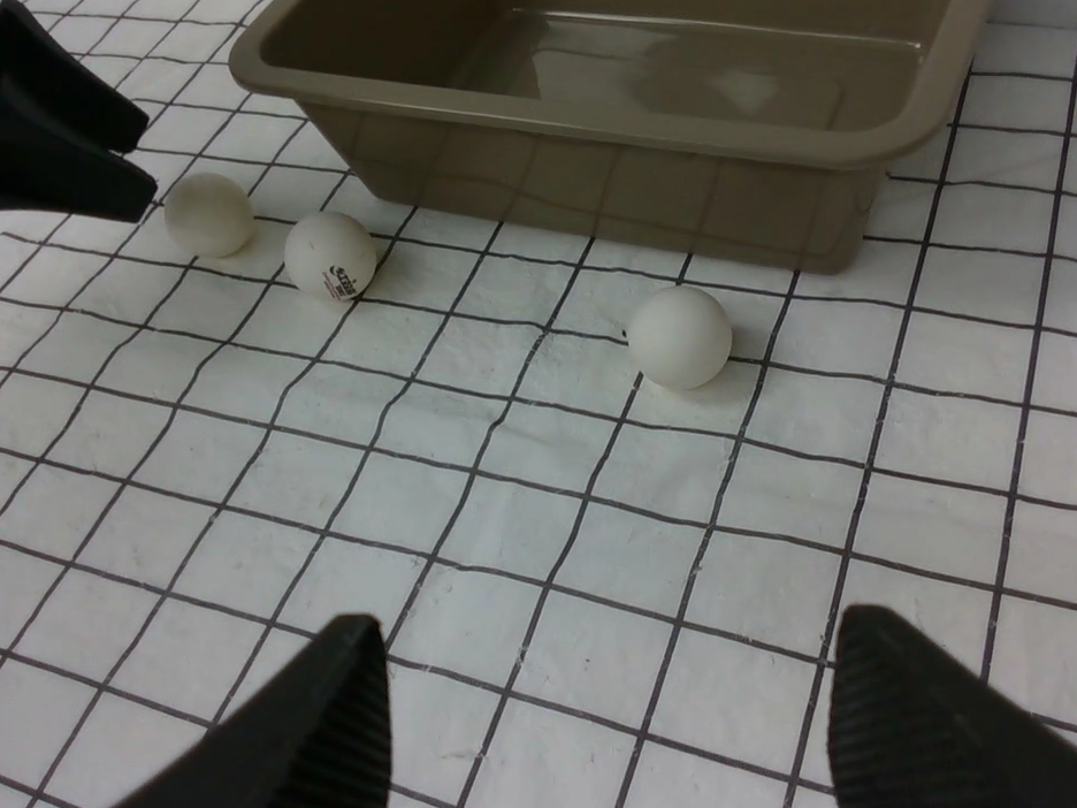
<question>Tell me if the ball near column 680, row 333 would slide into a 60mm opening without touching the sides.
a: No
b: Yes</question>
<answer>b</answer>
<question>Depth of the ball near column 680, row 333 from the viewer?
a: 162mm
b: 390mm
c: 606mm
d: 251mm</question>
<answer>b</answer>
